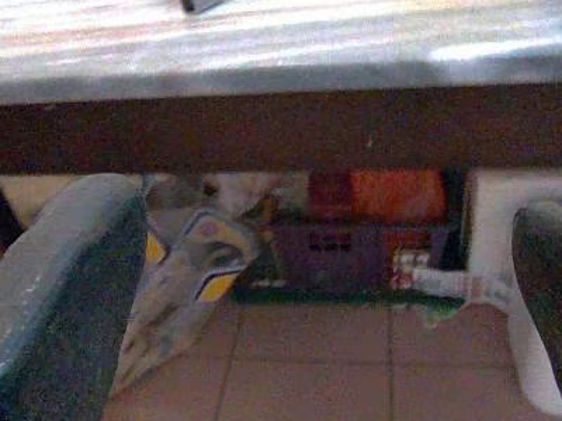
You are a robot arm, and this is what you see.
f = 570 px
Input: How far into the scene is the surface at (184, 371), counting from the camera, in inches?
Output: 40.7 inches
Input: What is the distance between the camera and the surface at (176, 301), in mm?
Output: 925 millimeters
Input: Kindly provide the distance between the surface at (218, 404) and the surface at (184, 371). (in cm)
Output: 9.6 centimeters
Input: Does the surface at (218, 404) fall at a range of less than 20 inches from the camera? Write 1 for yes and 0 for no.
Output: 0
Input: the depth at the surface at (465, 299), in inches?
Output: 41.5 inches
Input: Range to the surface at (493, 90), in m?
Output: 0.285 meters
